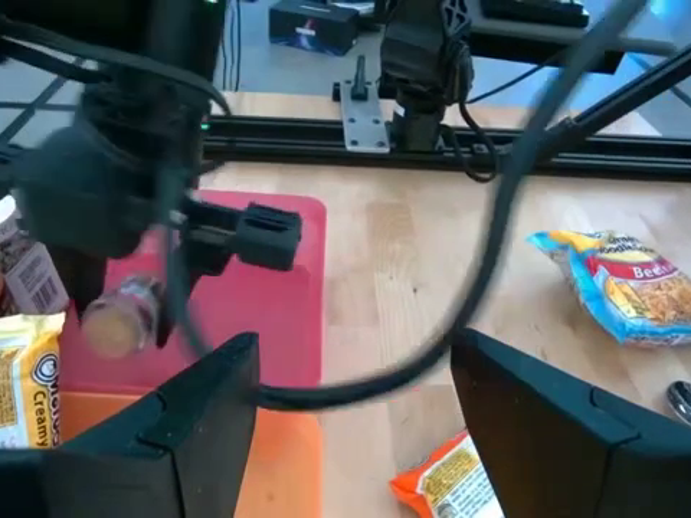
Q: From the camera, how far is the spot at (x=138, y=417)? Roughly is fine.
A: 6 cm
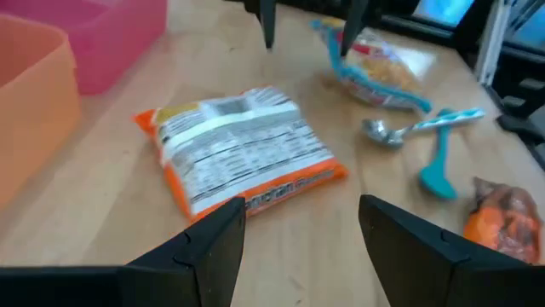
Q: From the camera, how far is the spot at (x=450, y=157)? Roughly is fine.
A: 30 cm
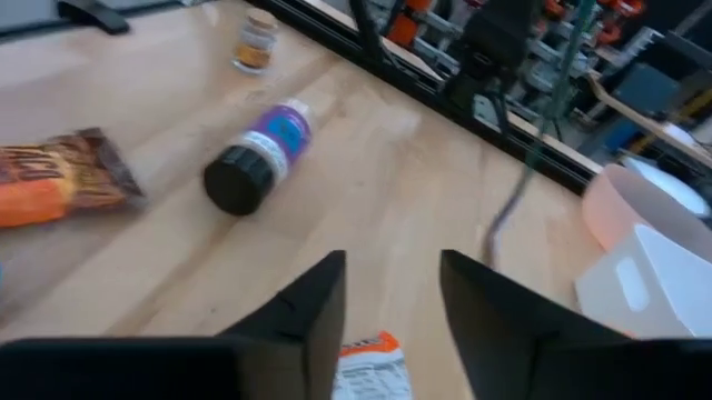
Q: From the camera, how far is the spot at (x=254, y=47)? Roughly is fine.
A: 38 cm
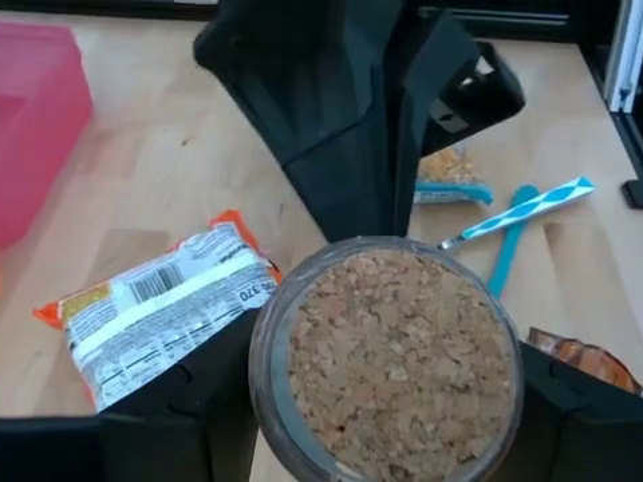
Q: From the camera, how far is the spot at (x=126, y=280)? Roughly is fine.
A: 26 cm
